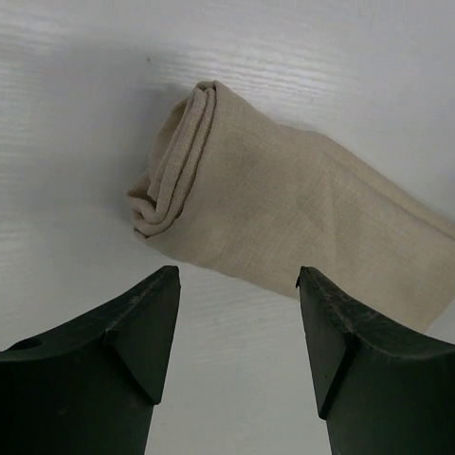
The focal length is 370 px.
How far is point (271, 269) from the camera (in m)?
0.22
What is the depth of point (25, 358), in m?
0.06
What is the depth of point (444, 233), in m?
0.28
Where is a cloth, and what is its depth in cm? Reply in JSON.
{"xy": [245, 196], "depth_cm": 19.0}
